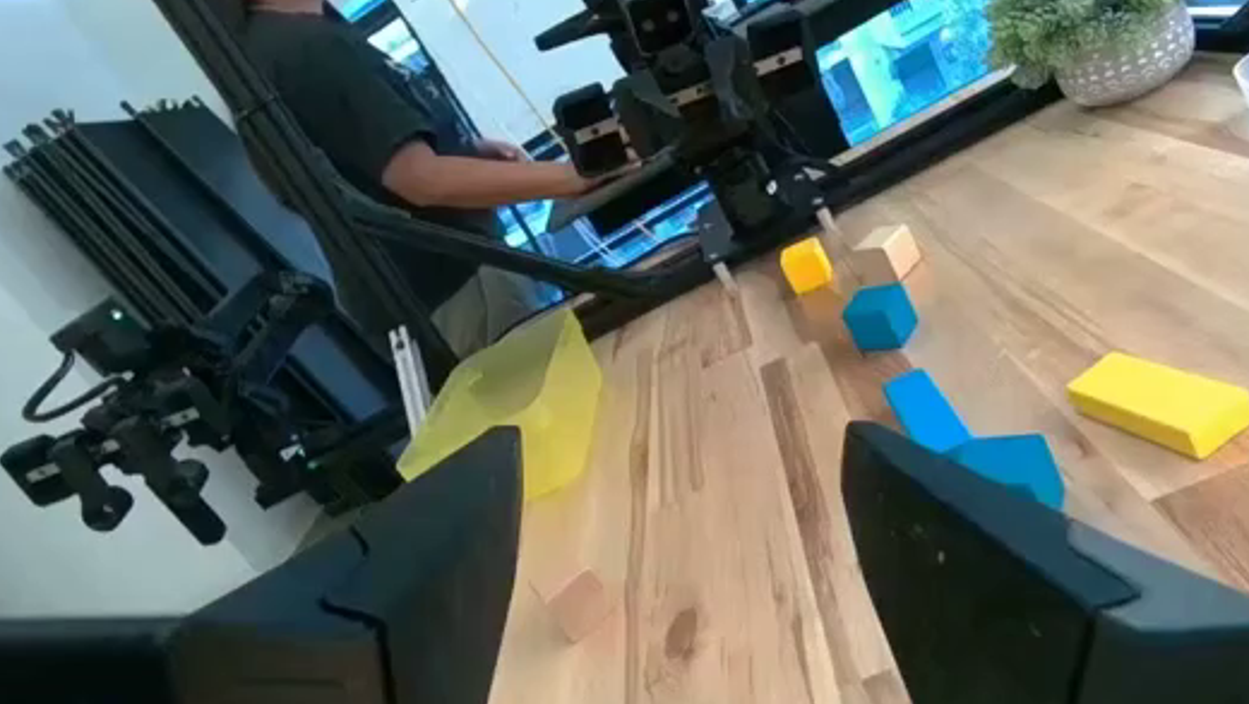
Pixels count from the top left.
Prompt: Explaining to a person looking back at the camera: is the blue cube at 877,315 on their left or right relative to the yellow block at 1187,412?
Response: right

Prompt: Of the left or right border of the picture, which does the yellow block at 1187,412 sit away from?
Response: left

Prompt: Treated as a south-up map, would the yellow cube at 803,258 lie to the south of the yellow block at 1187,412?
Response: yes

Prompt: When rendering a z-buffer whose values increase with distance from the camera, which has the larger value, the yellow block at 1187,412 or the plain wood block at 887,255?
Response: the plain wood block

Prompt: If the camera wanted to lean toward the plain wood block at 887,255, which way would it lean, right or left?
Response: right

Prompt: Dragging both straight at the camera, does the yellow block at 1187,412 reach it before the yellow cube at 803,258?
Response: yes

